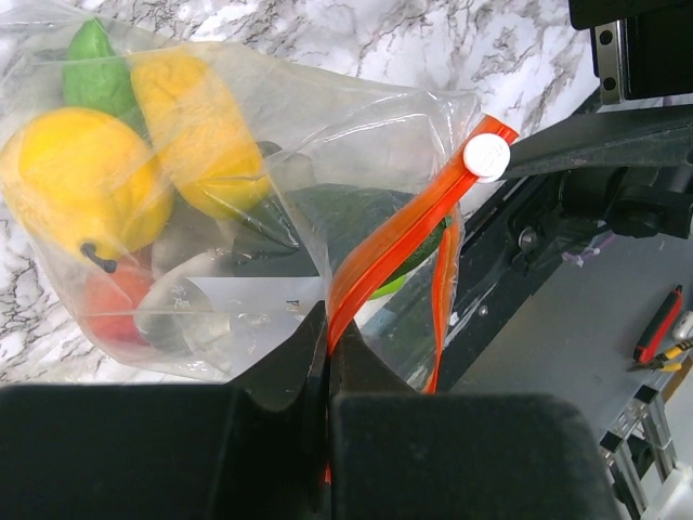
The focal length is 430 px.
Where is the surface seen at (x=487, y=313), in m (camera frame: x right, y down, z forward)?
(0.161, 0.056, 0.493)

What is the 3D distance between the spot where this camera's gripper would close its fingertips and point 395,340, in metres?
0.297

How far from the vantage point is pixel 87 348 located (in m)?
0.292

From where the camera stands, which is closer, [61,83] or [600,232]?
[61,83]

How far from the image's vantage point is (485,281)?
1.579 feet

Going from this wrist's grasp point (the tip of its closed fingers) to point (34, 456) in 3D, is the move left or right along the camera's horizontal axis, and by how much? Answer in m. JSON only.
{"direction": "left", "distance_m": 0.016}

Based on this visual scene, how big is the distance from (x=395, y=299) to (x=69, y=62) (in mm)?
315

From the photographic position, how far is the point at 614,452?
2.395 ft

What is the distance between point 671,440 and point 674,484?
13.6 cm

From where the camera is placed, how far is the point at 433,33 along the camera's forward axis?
1.222 feet

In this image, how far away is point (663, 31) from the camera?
17.4cm

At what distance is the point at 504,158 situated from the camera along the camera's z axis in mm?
148

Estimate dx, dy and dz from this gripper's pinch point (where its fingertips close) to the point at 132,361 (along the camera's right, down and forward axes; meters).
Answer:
(-0.146, 0.049, 0.147)

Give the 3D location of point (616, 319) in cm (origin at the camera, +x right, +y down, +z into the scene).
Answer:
(41.2, 8.3, 64.8)

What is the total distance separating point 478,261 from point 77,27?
400 millimetres

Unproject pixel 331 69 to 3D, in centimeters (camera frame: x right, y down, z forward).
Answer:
(-1.4, -15.4, 33.3)

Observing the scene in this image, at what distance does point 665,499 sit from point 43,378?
111.2cm

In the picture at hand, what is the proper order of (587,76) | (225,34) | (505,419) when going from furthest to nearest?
(587,76) → (225,34) → (505,419)

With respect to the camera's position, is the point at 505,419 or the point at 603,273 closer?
the point at 505,419

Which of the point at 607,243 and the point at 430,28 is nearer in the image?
the point at 430,28

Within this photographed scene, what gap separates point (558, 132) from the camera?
178 millimetres

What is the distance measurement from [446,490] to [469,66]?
438 millimetres

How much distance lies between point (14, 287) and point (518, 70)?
0.471 m

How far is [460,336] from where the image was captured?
18.89 inches

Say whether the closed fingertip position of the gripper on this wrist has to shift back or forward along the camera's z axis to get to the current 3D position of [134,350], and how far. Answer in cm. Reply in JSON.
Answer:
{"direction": "forward", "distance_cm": 15.2}

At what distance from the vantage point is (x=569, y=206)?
48.8 centimetres

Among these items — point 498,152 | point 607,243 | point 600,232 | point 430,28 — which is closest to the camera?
point 498,152
